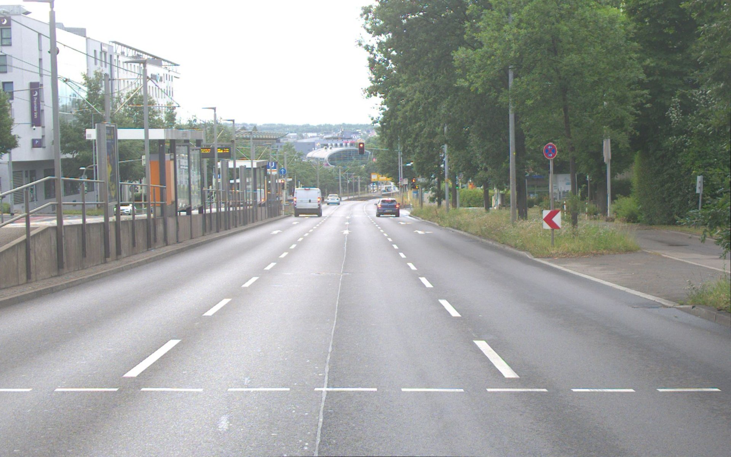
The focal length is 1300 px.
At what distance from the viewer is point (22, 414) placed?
9618mm

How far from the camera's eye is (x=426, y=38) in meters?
45.3

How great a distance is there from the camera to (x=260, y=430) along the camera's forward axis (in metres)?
8.86

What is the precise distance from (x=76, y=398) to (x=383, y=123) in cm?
6961

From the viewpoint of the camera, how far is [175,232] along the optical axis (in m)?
38.5

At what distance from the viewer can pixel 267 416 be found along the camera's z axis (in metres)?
9.43

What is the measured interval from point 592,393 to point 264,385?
270 cm

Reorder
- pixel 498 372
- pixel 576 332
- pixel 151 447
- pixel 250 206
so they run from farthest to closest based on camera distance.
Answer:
pixel 250 206, pixel 576 332, pixel 498 372, pixel 151 447

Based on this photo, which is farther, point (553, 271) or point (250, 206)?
point (250, 206)

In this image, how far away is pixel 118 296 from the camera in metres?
20.7

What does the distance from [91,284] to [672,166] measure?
30.7m

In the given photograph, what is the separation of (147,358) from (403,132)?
2645 inches

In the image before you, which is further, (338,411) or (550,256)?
(550,256)

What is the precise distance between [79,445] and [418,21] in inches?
1467

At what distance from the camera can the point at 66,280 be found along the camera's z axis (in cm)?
2295

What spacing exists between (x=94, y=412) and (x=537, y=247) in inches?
1065

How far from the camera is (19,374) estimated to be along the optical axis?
11447 mm

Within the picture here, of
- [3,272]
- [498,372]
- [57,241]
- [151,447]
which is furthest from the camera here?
[57,241]

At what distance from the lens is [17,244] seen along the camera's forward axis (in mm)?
21438

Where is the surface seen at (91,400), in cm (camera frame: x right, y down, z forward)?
(-210, 136, 1010)

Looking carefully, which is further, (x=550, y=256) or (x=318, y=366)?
(x=550, y=256)

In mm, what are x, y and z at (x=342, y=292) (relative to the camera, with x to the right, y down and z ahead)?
(-351, 1142, 21782)

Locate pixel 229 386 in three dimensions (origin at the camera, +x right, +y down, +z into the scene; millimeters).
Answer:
(-1120, 1355, 10935)
